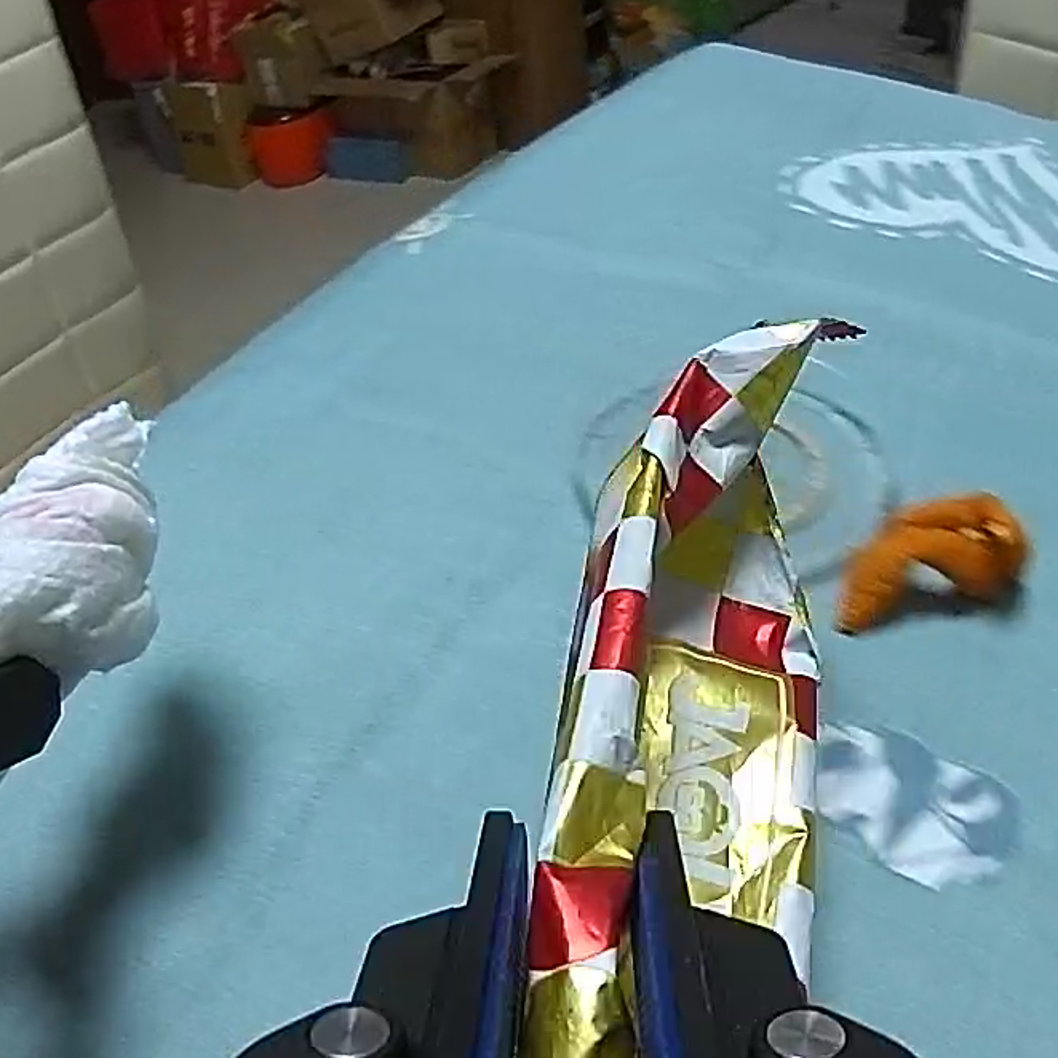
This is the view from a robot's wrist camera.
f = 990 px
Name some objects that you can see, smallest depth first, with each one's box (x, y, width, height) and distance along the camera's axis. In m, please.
1. clear plastic piece: [572, 358, 326, 230], 0.264 m
2. cardboard box: [230, 8, 96, 101], 1.971 m
3. cardboard box: [425, 18, 66, 48], 1.972 m
4. cardboard box: [324, 54, 187, 125], 2.026 m
5. cardboard box: [163, 82, 93, 107], 2.121 m

